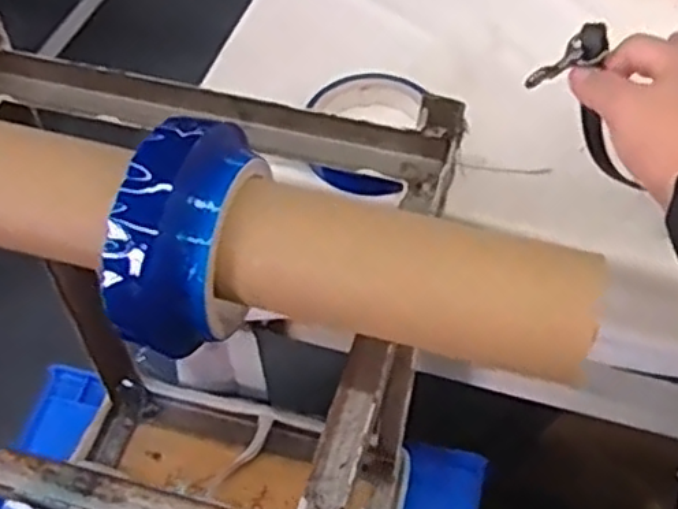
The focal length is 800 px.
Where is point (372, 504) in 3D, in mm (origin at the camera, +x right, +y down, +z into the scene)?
(37, 261, 829)

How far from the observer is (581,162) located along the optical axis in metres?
0.556

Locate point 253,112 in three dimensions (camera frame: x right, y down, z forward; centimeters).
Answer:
(-5.3, -9.0, 51.9)

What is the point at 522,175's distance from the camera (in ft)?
1.895

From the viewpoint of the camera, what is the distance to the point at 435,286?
388 millimetres

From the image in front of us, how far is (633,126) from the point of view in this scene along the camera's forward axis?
0.383 meters

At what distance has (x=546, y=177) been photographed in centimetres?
57.2

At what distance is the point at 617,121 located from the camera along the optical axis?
15.48 inches

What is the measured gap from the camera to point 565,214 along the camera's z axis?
0.567 metres

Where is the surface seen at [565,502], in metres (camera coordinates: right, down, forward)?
(0.330, 0.360, 1.135)

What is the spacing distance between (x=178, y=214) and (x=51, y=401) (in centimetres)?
63.3

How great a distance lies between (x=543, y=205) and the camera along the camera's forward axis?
57.4cm

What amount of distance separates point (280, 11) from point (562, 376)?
21.05 inches

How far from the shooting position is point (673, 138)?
373mm

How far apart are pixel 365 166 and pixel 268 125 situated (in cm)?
7.0

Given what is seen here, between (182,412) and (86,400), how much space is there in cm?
11.9
